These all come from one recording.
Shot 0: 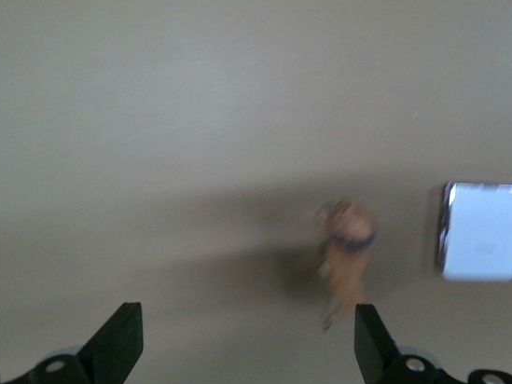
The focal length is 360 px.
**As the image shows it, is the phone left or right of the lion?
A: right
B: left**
A

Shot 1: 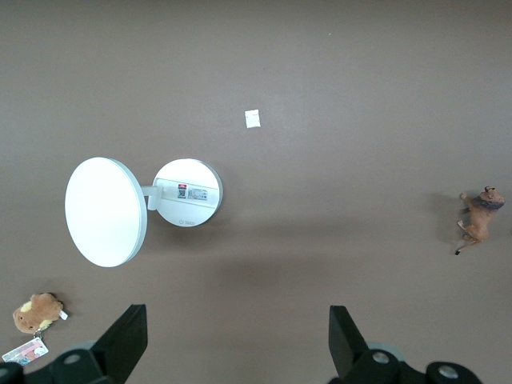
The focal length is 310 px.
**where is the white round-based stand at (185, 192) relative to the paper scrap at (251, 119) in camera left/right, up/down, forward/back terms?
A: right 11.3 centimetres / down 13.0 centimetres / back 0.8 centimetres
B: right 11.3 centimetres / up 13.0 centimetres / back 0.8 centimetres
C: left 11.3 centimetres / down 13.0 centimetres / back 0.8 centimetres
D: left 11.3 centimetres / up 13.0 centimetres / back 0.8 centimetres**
C

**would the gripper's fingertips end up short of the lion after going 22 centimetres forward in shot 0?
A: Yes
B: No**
B

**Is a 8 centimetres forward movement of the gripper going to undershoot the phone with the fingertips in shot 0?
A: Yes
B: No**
A

